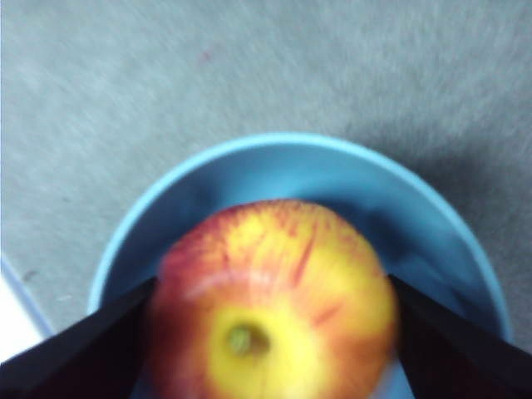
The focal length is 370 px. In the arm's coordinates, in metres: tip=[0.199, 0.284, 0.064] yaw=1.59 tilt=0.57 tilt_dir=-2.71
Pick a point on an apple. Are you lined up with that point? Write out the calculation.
Apple: pixel (272, 305)
Where the gripper would land: (275, 288)
Gap right in the picture ≈ 0.008 m
Gap up in the picture ≈ 0.000 m
Picture right, in the arm's axes = (cos(yaw), sin(yaw)) = (cos(1.59), sin(1.59)) = (-0.019, 1.000)
Picture up, in the arm's axes = (-sin(yaw), cos(yaw)) = (-1.000, -0.019)
Move = gap right · picture right + gap up · picture up = 0.008 · (-0.019, 1.000) + 0.000 · (-1.000, -0.019) = (0.000, 0.008) m
Goal = tip + move = (0.199, 0.284) + (0.000, 0.008) = (0.199, 0.292) m
Distance to move = √(0.000² + 0.008²) = 0.008 m
Lined up (within 0.02 m)? 0.008 < 0.02, so yes
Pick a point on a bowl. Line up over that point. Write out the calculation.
Bowl: pixel (420, 237)
Where the gripper would land: (275, 288)
Gap right in the picture ≈ 0.045 m
Gap up in the picture ≈ 0.017 m
Picture right, in the arm's axes = (cos(yaw), sin(yaw)) = (cos(1.59), sin(1.59)) = (-0.019, 1.000)
Picture up, in the arm's axes = (-sin(yaw), cos(yaw)) = (-1.000, -0.019)
Move = gap right · picture right + gap up · picture up = 0.045 · (-0.019, 1.000) + 0.017 · (-1.000, -0.019) = (-0.018, 0.045) m
Goal = tip + move = (0.199, 0.284) + (-0.018, 0.045) = (0.181, 0.329) m
Distance to move = √((-0.018)² + 0.045²) = 0.048 m
Already lined up (within 0.02 m)? 0.048 ≥ 0.02, so no
